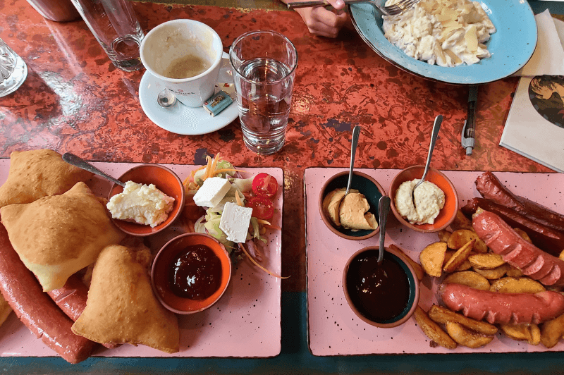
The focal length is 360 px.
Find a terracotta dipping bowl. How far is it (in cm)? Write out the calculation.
Pixel: (166, 271)
Edge pixels: (163, 305), (213, 237)
Span in pixels = √((213 − 163)² + (305 − 237)²) = 84 px
Real span ≈ 7.8 cm
Distance from the camera = focal length × real span / span in pixels = 360 × 7.8 / 84 = 33.4 cm
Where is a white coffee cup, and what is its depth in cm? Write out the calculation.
Pixel: (180, 48)
Edge pixels: (156, 26), (213, 93)
Span in pixels = √((213 − 156)² + (93 − 26)²) = 88 px
Real span ≈ 9.9 cm
Distance from the camera = focal length × real span / span in pixels = 360 × 9.9 / 88 = 40.5 cm
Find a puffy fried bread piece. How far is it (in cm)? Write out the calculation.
Pixel: (126, 304)
Edge pixels: (99, 255), (168, 352)
Span in pixels = √((168 − 99)² + (352 − 255)²) = 119 px
Real span ≈ 10.3 cm
Distance from the camera = focal length × real span / span in pixels = 360 × 10.3 / 119 = 31.2 cm
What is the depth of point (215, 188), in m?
0.35
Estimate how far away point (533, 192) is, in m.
0.41
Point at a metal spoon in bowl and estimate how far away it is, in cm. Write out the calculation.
Pixel: (430, 153)
Edge pixels: (413, 204), (441, 115)
Span in pixels = √((441 − 413)² + (204 − 115)²) = 93 px
Real span ≈ 9.5 cm
Distance from the camera = focal length × real span / span in pixels = 360 × 9.5 / 93 = 36.8 cm
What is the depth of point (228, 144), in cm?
43.9
